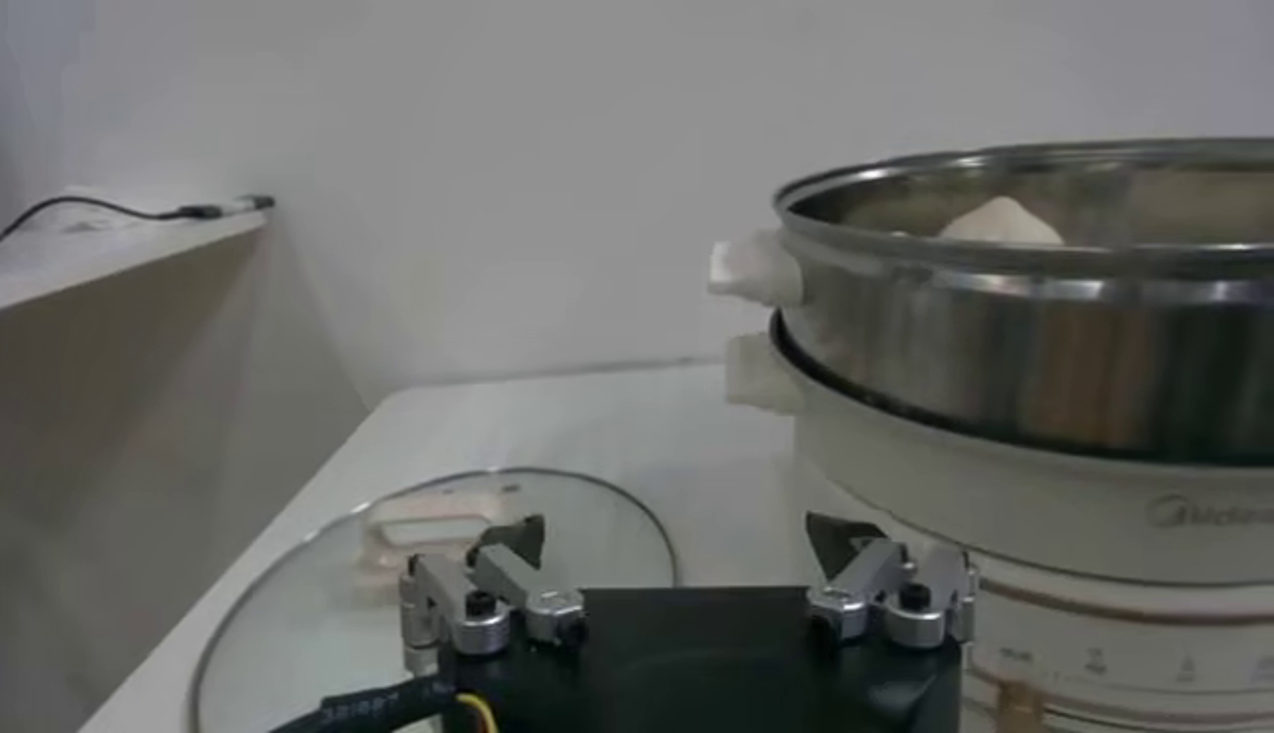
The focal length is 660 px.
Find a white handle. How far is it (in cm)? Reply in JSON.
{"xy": [753, 267], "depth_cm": 32.0}
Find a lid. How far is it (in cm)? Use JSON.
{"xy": [307, 642], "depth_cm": 38.8}
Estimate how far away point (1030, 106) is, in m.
0.61
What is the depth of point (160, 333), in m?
0.73
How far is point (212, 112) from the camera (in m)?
0.64
